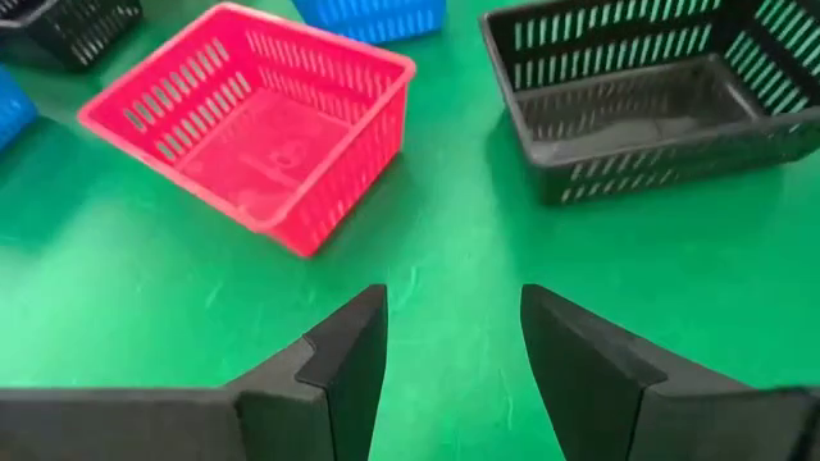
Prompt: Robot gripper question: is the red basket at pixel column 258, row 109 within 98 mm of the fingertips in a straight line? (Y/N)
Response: N

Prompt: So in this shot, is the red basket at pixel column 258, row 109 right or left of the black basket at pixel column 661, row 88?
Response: left

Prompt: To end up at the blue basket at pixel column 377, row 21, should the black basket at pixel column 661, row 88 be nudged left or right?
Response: left

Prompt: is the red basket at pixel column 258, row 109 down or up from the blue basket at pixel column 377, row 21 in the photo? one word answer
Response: down

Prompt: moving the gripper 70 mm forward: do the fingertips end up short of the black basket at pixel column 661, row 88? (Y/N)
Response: Y

